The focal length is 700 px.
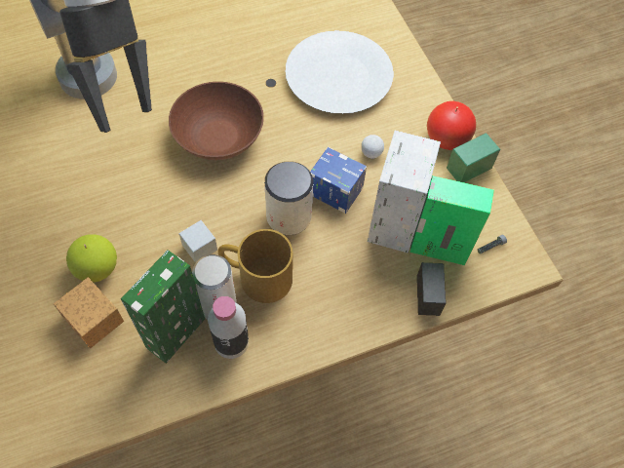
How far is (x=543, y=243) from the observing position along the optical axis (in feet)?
6.88

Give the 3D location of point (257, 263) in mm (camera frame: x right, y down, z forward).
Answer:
(-85, 47, 1106)

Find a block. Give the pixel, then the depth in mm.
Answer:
(473,158), 1150 mm

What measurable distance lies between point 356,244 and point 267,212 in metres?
0.15

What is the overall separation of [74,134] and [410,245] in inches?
24.06

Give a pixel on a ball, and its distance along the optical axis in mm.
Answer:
(372, 146), 1183 mm

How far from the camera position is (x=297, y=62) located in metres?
1.30

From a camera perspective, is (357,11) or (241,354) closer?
(241,354)

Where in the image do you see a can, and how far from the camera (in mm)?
[289, 197], 1042 mm

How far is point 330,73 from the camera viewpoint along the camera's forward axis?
51.18 inches

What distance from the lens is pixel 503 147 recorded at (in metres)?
2.26

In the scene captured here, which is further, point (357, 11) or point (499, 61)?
point (499, 61)

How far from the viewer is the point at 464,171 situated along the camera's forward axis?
1157mm

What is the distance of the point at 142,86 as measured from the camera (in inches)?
37.19

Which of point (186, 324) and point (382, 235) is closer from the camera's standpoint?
point (186, 324)

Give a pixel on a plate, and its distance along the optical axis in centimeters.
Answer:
[339, 71], 130.3 centimeters

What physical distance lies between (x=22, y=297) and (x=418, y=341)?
1.15 metres

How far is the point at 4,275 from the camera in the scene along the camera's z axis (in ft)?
3.57

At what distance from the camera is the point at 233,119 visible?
124.0cm

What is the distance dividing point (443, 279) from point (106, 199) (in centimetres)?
56.1

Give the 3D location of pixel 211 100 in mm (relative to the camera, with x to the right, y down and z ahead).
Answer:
(-178, -235, 1236)
